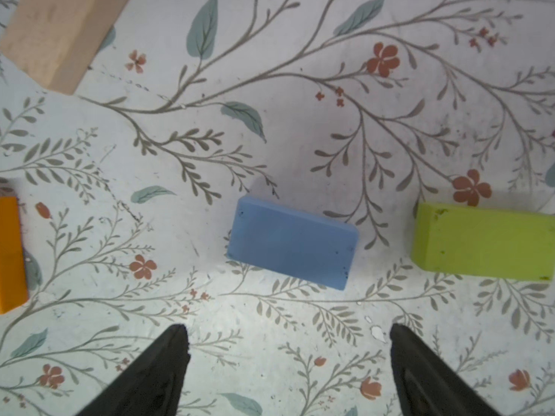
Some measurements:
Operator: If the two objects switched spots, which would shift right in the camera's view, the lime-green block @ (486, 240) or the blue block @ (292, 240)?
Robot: the blue block
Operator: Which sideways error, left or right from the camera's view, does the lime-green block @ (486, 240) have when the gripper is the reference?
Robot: right
